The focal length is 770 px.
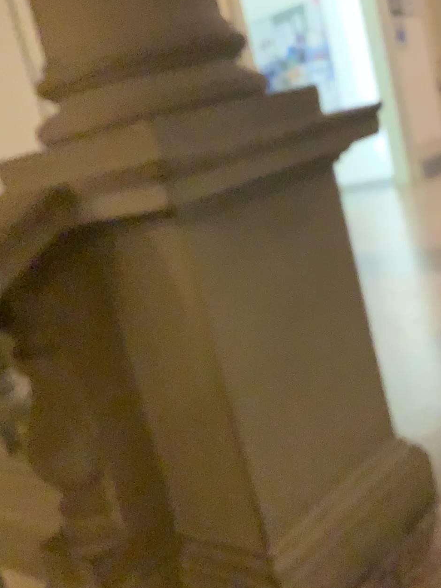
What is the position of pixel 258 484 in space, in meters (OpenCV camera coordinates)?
(0.07, 0.34, 1.38)

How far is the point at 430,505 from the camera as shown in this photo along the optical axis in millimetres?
1745

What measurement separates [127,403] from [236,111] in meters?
0.59

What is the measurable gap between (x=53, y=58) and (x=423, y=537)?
122cm

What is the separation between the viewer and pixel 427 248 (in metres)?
4.28

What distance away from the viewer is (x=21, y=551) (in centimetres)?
194

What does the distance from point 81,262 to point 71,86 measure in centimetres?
31

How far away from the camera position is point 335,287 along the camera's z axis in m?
1.59

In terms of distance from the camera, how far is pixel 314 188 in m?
1.52

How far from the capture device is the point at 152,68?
4.47 feet

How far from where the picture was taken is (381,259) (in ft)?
13.9

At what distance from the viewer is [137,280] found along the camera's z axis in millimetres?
1396

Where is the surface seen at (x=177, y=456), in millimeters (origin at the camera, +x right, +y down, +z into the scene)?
(-83, 312, 1479)

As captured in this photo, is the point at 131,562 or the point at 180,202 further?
the point at 131,562

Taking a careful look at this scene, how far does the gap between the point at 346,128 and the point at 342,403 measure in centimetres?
56

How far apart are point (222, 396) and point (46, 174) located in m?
0.49

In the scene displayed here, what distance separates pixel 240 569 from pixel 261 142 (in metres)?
0.78

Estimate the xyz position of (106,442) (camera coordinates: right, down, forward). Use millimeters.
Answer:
(-213, 277, 1444)

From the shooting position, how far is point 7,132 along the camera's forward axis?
4.26 meters

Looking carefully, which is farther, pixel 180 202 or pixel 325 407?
pixel 325 407
